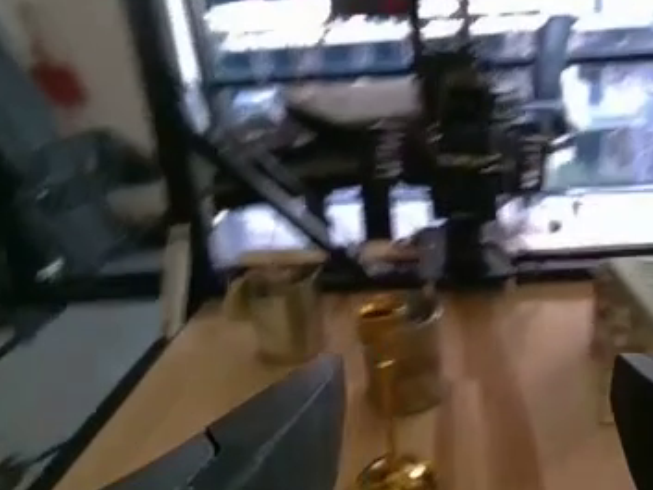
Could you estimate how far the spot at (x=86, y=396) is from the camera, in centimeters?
67.9 cm

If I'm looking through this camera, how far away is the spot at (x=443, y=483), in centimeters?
45.7 cm

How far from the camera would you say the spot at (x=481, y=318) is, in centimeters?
69.6 cm

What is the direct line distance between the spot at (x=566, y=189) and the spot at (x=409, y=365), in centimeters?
332.3 cm

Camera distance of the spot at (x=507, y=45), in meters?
3.408 m

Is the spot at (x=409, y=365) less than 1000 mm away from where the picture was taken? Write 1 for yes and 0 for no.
1

